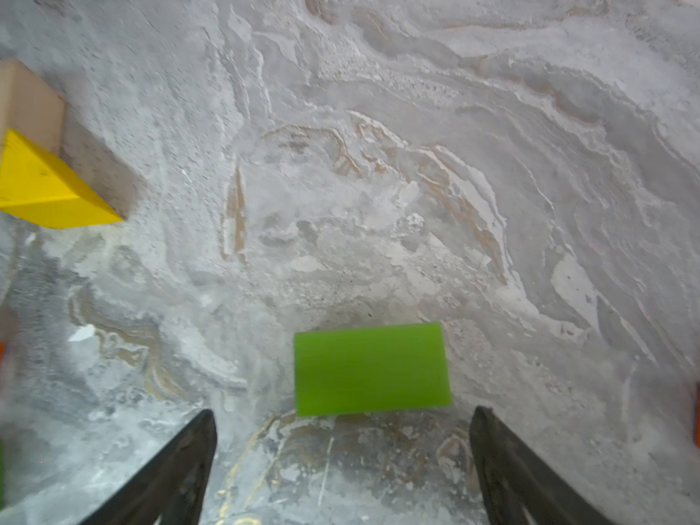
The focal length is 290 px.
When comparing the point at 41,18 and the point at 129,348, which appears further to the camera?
the point at 41,18

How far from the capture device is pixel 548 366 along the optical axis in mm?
145

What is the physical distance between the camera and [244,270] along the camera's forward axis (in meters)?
0.155

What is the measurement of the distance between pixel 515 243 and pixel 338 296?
0.099 metres

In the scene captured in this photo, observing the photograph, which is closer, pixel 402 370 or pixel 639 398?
pixel 402 370

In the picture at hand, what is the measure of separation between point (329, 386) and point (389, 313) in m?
0.050

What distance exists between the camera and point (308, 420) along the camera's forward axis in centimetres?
13.9

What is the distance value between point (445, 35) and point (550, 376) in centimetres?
20.2

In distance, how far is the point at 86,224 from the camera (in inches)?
6.26

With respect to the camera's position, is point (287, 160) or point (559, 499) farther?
point (287, 160)

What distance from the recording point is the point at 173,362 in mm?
144

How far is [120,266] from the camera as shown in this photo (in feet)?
0.510

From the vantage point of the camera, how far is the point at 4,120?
143 mm

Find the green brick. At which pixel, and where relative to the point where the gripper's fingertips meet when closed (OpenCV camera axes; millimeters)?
(372, 367), offset (9, -11, 21)

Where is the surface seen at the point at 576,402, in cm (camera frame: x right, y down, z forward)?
(10.7, 6.1, 14.1)

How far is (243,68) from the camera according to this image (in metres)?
0.188

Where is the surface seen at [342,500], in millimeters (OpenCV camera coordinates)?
(-4, 98, 131)

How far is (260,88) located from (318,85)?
37 millimetres
